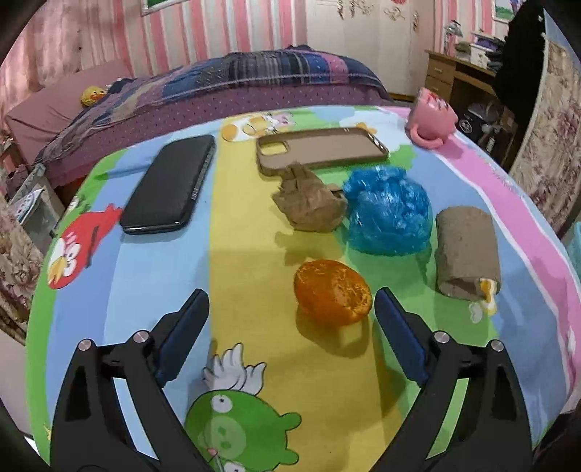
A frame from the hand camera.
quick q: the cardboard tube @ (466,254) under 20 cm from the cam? Yes
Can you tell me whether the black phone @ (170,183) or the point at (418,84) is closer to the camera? The black phone @ (170,183)
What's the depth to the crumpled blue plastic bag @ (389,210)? Approx. 12.7 cm
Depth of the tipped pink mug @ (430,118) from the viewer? Approx. 24.6 cm
